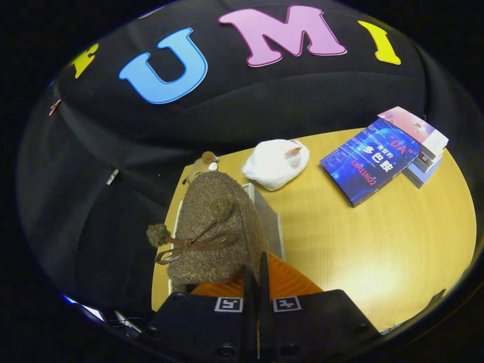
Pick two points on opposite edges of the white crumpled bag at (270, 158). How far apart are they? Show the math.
Physical span ~ 14.0 cm
Endpoints: (254, 147), (297, 176)
Span in pixels = sqrt((297 - 254)**2 + (176 - 147)**2) = 52 px
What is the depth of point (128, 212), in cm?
71.0
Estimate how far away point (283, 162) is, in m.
0.40
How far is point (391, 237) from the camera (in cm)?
27.4
